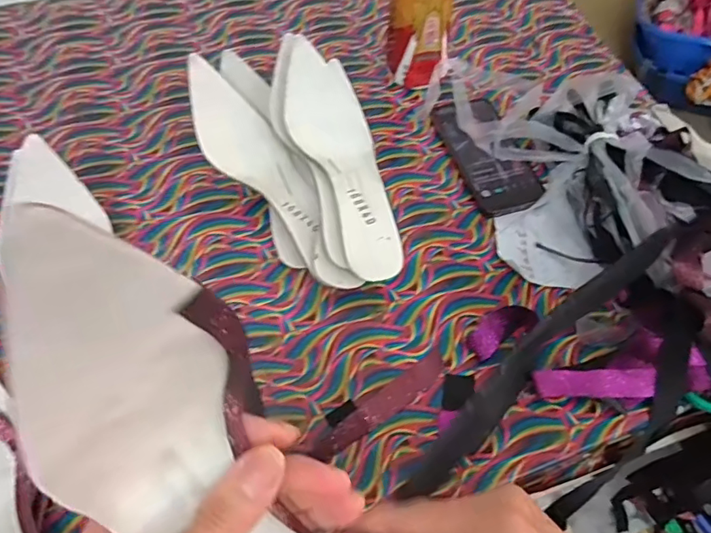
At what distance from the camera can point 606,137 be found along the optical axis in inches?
20.80

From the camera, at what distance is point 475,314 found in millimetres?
479

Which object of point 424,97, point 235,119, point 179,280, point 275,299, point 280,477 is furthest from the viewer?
point 424,97

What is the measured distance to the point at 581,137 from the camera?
543 mm

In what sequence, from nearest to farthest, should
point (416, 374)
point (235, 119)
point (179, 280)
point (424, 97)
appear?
point (179, 280) → point (416, 374) → point (235, 119) → point (424, 97)

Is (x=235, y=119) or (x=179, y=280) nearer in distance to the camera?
(x=179, y=280)

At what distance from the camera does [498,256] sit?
51.1 cm

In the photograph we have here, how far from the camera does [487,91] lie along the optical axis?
66.0 centimetres

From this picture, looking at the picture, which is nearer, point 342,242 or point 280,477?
point 280,477

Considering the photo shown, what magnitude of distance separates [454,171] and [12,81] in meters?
0.526

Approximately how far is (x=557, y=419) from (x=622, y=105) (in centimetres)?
32.6

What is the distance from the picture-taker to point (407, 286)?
497 mm

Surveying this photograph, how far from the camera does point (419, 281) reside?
50.0 centimetres

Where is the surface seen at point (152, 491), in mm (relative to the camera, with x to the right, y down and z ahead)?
(-79, 89, 208)

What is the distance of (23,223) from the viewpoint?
122mm

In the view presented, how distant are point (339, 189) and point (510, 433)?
273 mm

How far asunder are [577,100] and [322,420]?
0.424 metres

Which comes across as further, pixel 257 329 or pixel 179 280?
pixel 257 329

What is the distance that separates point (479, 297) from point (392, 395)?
0.421 feet

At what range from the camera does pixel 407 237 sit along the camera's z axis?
52.8 centimetres

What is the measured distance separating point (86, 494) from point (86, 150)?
496 millimetres

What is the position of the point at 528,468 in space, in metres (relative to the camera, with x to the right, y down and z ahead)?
(0.139, 0.162, 0.399)

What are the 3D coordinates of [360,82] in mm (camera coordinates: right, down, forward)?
(9, -225, 661)
